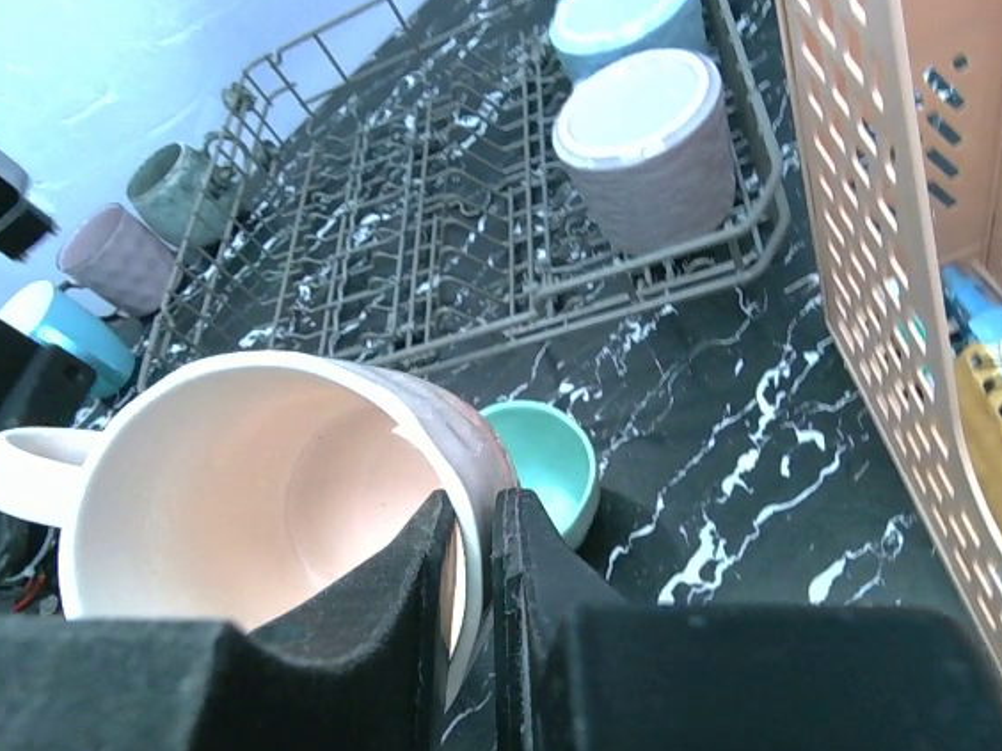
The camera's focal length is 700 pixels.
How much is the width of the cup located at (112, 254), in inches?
Approximately 4.3 inches.

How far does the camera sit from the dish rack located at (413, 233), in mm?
Approximately 601 millimeters.

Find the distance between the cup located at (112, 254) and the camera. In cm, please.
Approximately 68.1 centimeters.

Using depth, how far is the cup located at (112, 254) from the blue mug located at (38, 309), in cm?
Approximately 8.8 centimeters.

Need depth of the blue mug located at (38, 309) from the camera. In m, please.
Approximately 0.632 meters.

